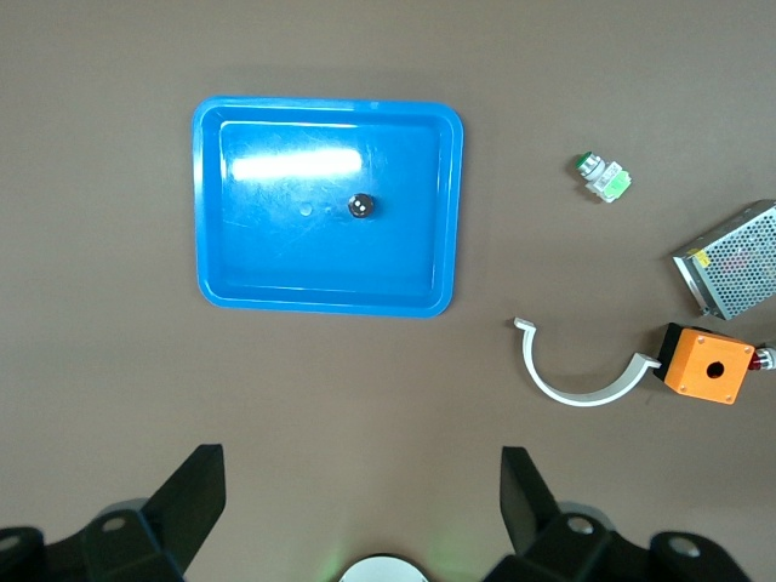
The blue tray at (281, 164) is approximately 330 millimetres in width.
